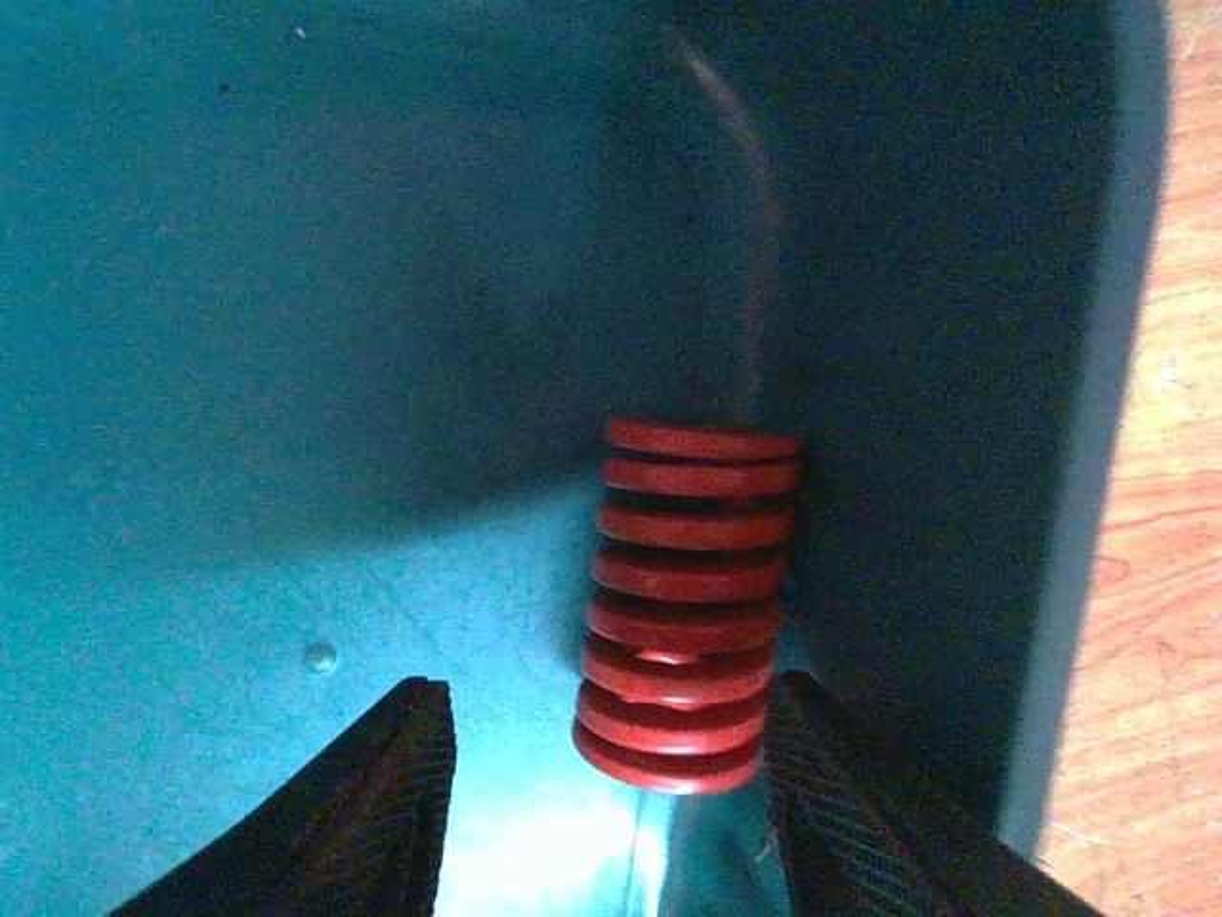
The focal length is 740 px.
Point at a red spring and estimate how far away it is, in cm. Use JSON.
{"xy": [697, 514], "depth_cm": 10.6}
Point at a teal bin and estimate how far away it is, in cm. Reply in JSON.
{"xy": [350, 258], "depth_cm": 11.6}
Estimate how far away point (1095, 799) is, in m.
0.15
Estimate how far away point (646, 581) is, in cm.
10.5
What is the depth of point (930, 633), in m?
0.08
